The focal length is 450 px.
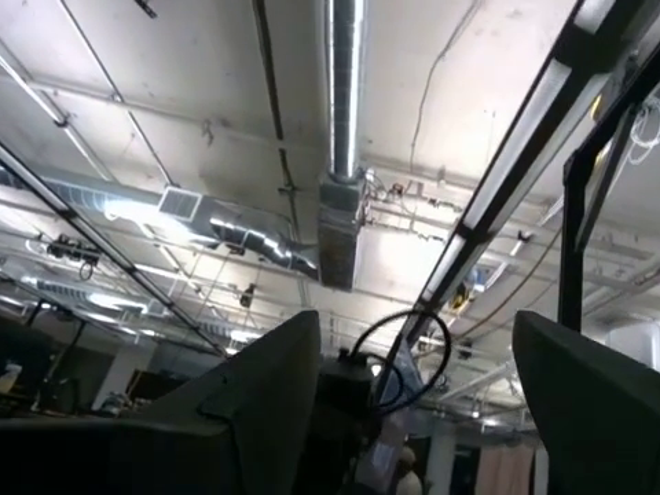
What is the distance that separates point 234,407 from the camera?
0.063 meters

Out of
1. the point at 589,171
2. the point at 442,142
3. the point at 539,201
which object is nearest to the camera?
the point at 589,171

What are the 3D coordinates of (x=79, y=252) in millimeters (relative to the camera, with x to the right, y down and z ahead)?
(-2653, 53, 5034)

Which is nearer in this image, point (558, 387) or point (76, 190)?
point (558, 387)

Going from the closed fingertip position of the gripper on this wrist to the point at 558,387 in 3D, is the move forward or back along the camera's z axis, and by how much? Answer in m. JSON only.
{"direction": "back", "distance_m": 0.028}

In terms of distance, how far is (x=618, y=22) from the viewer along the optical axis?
3.453 ft

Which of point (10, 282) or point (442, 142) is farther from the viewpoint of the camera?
point (10, 282)

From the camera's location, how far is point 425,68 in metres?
2.165

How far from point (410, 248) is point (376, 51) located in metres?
1.880

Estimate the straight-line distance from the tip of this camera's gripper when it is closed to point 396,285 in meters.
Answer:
4.342

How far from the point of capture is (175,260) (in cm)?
503.4

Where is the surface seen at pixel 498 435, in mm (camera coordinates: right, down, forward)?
(2100, 2342, 5316)

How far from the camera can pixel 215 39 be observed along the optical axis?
2415 mm

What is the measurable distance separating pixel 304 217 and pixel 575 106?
267.7cm

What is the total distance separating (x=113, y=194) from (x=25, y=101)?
0.879 meters

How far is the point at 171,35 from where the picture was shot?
2467 millimetres

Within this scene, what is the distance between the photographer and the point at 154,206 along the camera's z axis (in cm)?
386.1

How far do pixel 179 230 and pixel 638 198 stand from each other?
3458 millimetres

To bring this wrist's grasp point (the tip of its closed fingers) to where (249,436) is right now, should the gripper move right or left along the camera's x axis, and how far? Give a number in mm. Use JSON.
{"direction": "left", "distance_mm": 33}

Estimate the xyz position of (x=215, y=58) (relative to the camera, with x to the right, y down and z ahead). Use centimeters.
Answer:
(-62.2, -103.9, 252.9)

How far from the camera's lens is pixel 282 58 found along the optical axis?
241.4 cm

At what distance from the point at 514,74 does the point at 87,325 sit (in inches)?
205.47

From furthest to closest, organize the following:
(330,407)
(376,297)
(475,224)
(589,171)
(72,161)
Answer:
(376,297)
(72,161)
(475,224)
(589,171)
(330,407)

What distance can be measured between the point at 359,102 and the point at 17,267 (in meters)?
5.019

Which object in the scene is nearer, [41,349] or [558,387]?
[558,387]

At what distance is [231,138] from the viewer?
3110 millimetres

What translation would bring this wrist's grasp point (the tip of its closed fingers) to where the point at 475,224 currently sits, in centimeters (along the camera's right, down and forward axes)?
(68.4, -13.0, 199.6)
